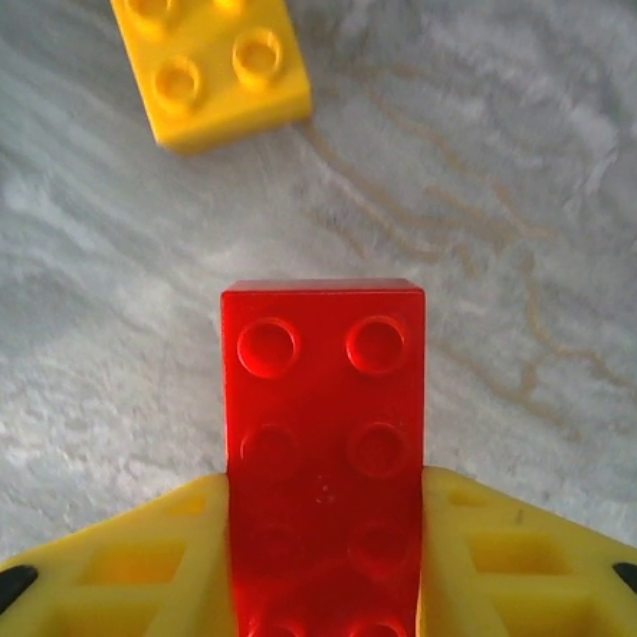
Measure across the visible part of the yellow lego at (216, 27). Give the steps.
Real size ≈ 3.2 cm
Edges: (128, 55), (286, 5)
Apparent size = sqrt((286 - 128)^2 + (55 - 5)^2) = 166 px
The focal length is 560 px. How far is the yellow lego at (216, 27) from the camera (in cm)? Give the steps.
Depth = focal length * real size / apparent size = 560 * 3.2 / 166 = 10.8 cm
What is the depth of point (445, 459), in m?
0.129
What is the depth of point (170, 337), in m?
0.129
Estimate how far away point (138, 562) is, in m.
0.072
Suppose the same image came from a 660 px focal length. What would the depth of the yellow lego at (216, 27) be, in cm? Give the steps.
Depth = focal length * real size / apparent size = 660 * 3.2 / 166 = 12.7 cm
